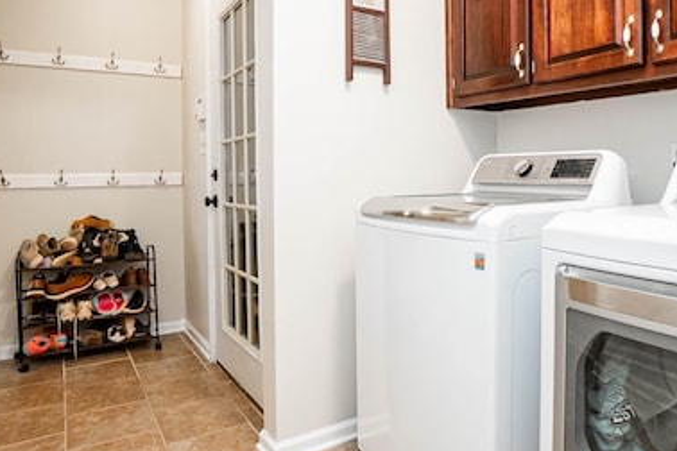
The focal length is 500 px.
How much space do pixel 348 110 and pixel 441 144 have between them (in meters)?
0.50

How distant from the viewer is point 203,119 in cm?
320

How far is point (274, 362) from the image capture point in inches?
78.9

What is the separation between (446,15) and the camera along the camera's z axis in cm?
220

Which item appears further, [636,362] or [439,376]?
[439,376]

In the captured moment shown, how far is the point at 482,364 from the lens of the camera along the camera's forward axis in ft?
4.31

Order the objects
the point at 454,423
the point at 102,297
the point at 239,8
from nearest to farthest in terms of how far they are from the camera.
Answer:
the point at 454,423
the point at 239,8
the point at 102,297

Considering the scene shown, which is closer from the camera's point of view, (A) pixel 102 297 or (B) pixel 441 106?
(B) pixel 441 106

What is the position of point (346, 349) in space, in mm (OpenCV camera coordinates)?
(47, 496, 2108)

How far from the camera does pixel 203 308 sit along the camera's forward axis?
334 cm

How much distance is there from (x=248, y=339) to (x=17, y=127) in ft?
6.67

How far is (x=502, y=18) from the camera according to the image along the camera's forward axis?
6.30ft

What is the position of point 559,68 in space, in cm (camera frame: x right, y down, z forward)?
(81, -57, 171)

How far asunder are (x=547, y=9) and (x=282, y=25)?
39.0 inches

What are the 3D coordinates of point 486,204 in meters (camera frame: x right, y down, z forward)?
(0.43, -0.06, 1.41)

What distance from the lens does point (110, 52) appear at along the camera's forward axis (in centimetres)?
349

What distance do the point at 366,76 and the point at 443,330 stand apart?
112 centimetres

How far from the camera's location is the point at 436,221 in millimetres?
1422

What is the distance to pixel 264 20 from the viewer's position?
6.34ft

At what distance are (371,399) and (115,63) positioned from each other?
9.42ft

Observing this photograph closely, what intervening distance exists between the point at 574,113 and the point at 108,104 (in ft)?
9.68

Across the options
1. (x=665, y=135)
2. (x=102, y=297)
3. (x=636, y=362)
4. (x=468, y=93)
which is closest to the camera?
(x=636, y=362)
